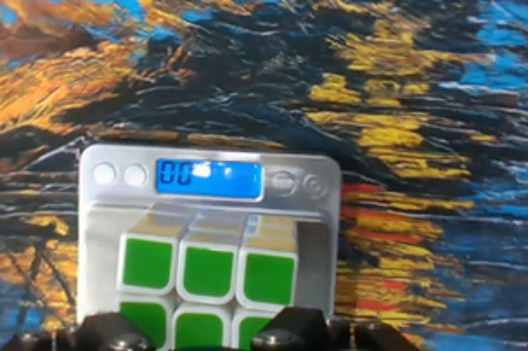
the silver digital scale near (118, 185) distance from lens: 315 mm
